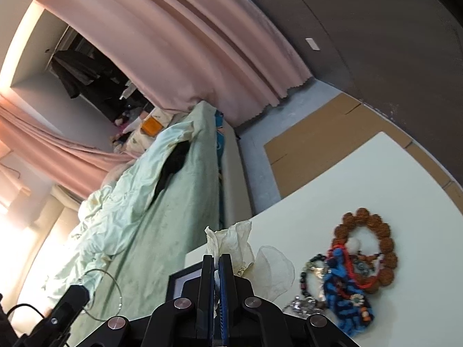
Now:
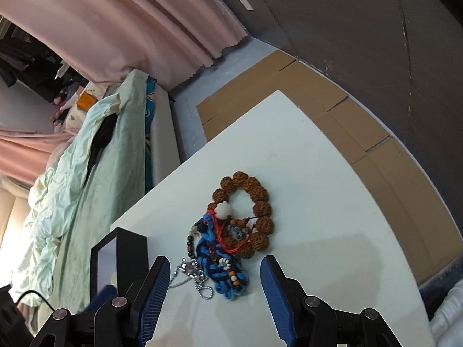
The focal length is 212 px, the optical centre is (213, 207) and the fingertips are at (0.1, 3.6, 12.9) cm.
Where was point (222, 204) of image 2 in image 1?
[353, 240]
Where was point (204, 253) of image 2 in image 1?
[331, 289]
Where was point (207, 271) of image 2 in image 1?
[334, 309]
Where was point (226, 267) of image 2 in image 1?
[359, 303]
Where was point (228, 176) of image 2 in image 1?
[350, 212]
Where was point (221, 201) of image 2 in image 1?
[346, 236]
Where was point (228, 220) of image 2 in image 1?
[357, 256]
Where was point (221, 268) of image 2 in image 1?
[350, 304]
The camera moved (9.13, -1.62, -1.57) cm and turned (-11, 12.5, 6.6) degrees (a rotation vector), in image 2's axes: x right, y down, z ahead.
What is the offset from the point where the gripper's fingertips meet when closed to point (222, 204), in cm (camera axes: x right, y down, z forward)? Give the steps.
Same point in image 1: (353, 240)
Lens distortion: too large to triangulate
Estimated depth ≈ 22.4 cm
Right of the camera = (x - centre x) × depth / focal length = (222 - 213) × 22.4 / 212 = 1.0 cm
Down from the camera = (y - centre y) × depth / focal length = (204 - 207) × 22.4 / 212 = -0.3 cm
Offset = (right, down, depth) - fingertips = (1.0, -0.3, 22.4) - (0.1, 3.6, 12.9) = (0.9, -3.9, 9.5) cm
Between the fingers? no
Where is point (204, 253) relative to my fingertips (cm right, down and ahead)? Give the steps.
Same point in image 1: (331, 289)
Lens distortion: too large to triangulate
Estimated depth ≈ 22.4 cm
Right of the camera = (x - centre x) × depth / focal length = (204 - 213) × 22.4 / 212 = -1.0 cm
Down from the camera = (y - centre y) × depth / focal length = (253 - 207) × 22.4 / 212 = 4.9 cm
Offset = (right, down, depth) - fingertips = (-1.0, 4.9, 22.4) - (0.1, 3.6, 12.9) = (-1.1, 1.3, 9.5) cm
Between the fingers? no
